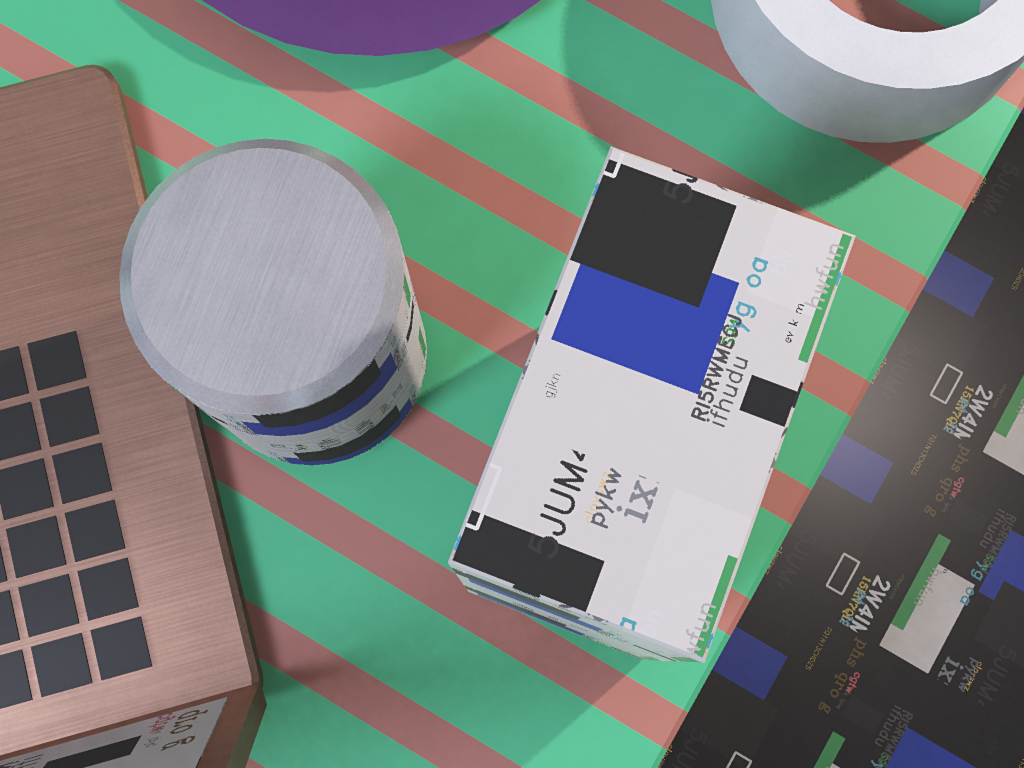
1. is the box at x=651, y=411 closer than 20 cm to the camera
nope
2. Depth of the spot at x=892, y=562 from the viewer? (in cm) Leave out the unit.
113.3
3. The can at x=277, y=300: more than 20 cm from the lens or not?
yep
4. Measure the straight-line distance from the box at x=651, y=411 to the can at x=277, y=300. (in cm) Leave out the unit.
10.7
5. Tell me how far it is between the spot at x=261, y=757 and the spot at x=13, y=425. (in cm) Leave out the unit.
13.2
